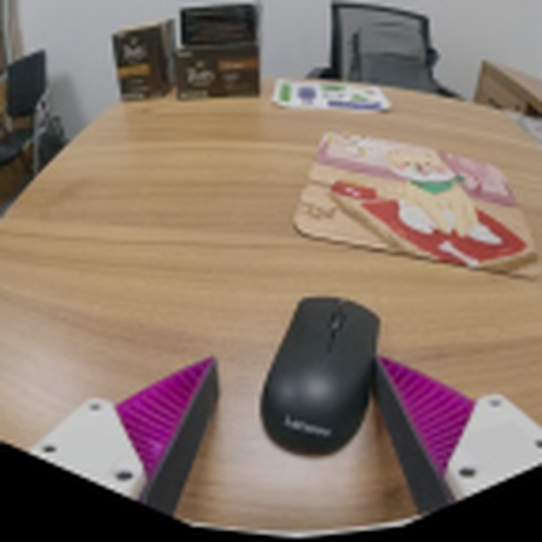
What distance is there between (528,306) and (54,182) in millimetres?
556

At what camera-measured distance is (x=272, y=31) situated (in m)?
1.341

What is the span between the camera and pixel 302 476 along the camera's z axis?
162 mm

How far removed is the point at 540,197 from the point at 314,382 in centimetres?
40.5

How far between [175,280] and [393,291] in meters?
0.172

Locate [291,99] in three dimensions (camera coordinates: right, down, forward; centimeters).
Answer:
(3.1, -28.1, 49.2)

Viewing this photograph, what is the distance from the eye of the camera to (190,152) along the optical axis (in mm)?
384

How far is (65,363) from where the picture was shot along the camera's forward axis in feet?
0.671

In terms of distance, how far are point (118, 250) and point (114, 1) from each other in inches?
73.87

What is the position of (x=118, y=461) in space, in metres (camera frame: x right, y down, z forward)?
(-0.044, 0.055, 0.074)

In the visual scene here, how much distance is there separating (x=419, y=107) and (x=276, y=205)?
0.391 metres

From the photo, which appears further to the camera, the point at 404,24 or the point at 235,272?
the point at 404,24

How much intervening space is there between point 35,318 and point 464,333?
1.148 ft

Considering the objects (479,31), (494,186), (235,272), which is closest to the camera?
(235,272)

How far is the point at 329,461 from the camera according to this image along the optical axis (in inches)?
6.58

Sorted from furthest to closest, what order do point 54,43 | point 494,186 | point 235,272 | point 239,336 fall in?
point 54,43
point 494,186
point 235,272
point 239,336

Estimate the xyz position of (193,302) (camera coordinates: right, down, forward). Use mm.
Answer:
(-58, 25, 243)

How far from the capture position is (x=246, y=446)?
17.5cm

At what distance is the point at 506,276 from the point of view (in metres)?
0.247

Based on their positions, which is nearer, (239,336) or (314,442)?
(314,442)

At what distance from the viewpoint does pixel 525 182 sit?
1.145 feet

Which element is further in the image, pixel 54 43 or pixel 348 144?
pixel 54 43

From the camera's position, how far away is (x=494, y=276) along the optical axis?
9.78 inches
